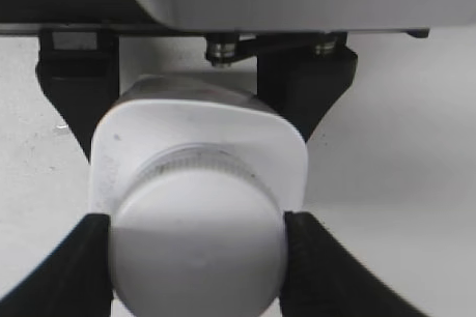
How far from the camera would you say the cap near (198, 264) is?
Estimated at 106 millimetres.

